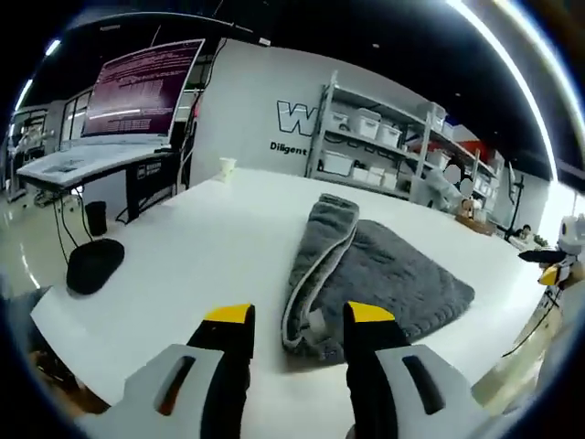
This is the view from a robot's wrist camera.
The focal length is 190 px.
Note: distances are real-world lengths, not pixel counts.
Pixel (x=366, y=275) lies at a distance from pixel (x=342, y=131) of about 215.9 centimetres.
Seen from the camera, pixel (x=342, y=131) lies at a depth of 204.4 centimetres.
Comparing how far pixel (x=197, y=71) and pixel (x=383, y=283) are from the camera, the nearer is pixel (x=383, y=283).
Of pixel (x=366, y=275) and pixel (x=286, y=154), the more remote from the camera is pixel (x=286, y=154).
